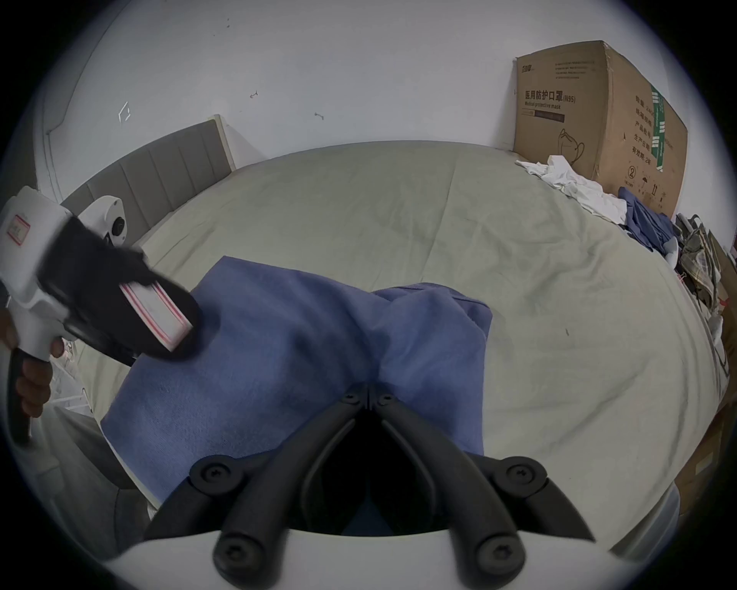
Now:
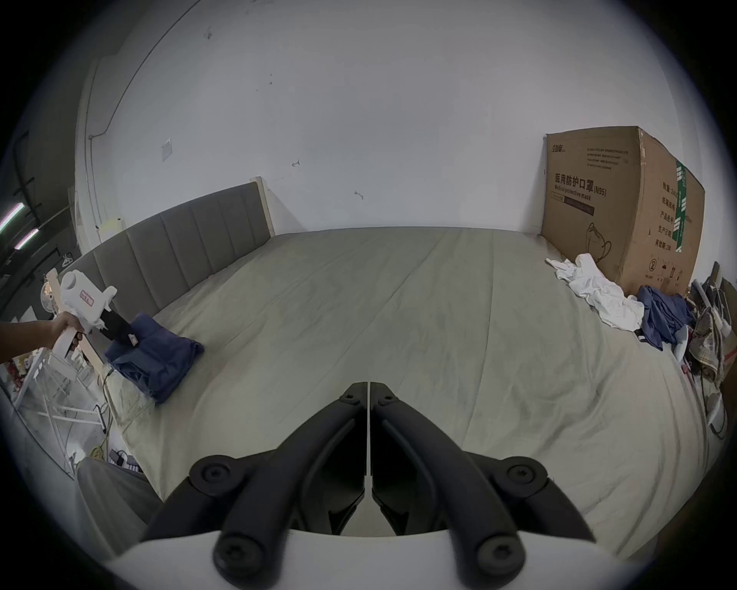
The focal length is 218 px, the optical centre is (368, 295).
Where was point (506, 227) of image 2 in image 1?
[476, 142]
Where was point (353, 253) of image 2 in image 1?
[311, 161]
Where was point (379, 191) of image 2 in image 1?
[339, 111]
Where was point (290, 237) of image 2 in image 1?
[250, 167]
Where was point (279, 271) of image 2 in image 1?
[235, 187]
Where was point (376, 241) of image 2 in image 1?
[336, 152]
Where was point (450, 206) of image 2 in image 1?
[414, 121]
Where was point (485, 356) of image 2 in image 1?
[446, 207]
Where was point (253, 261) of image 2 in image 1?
[212, 190]
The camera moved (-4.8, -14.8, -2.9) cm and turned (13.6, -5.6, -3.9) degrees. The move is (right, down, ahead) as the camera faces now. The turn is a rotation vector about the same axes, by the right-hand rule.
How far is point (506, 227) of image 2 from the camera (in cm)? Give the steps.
In image 1: (476, 142)
Lens distortion: too large to triangulate
Depth: about 89.6 cm
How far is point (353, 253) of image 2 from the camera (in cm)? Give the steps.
In image 1: (311, 161)
Lens distortion: too large to triangulate
Depth: about 76.6 cm
